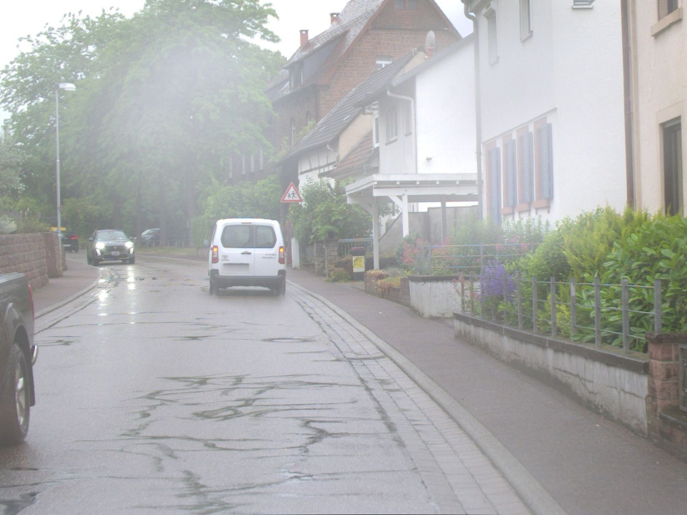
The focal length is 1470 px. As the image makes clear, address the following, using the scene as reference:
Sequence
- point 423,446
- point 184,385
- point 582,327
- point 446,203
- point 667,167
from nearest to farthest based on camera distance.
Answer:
point 423,446, point 582,327, point 184,385, point 667,167, point 446,203

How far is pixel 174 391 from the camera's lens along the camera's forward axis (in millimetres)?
14296

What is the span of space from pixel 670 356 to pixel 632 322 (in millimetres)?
2367

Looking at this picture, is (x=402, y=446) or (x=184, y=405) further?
(x=184, y=405)

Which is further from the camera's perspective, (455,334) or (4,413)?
(455,334)

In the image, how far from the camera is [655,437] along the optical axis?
9807 millimetres

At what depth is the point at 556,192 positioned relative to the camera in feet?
90.3

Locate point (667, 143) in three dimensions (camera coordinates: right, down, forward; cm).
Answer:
(419, -147, 1898)

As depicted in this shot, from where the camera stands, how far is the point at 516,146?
32.0 m

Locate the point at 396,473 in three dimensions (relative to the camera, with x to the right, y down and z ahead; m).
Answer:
(0.34, 1.39, 9.53)

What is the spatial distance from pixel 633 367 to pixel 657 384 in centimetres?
43

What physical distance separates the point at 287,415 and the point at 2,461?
3043mm

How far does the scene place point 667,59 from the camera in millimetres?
18965

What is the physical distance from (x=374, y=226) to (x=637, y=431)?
35.6m

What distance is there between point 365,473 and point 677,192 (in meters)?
10.4

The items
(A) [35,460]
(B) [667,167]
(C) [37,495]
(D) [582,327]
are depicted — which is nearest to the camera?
(C) [37,495]

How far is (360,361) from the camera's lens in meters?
17.9

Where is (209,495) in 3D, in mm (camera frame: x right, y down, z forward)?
(-790, 1399, 8705)

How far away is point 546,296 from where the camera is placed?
48.3 ft

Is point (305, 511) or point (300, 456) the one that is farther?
point (300, 456)

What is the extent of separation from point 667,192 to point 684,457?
10369 mm

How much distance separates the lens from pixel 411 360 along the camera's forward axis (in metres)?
17.3

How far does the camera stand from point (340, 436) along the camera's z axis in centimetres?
1124
